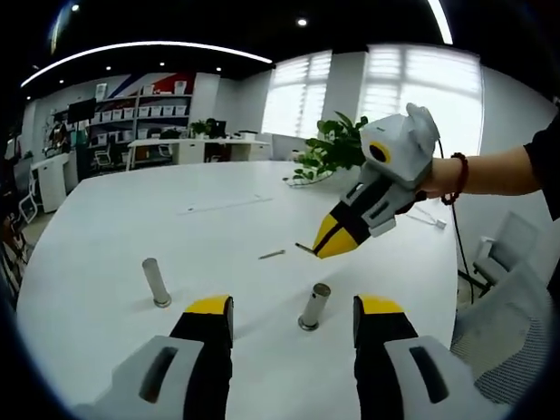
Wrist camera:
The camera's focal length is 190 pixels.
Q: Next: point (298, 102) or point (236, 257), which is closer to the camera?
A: It looks like point (236, 257) is nearer.
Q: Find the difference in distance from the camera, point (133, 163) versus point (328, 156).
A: Estimated 93.2 inches.
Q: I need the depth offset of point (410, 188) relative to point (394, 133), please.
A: Around 1.0 inches deeper.
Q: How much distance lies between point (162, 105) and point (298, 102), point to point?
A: Around 137.1 inches.
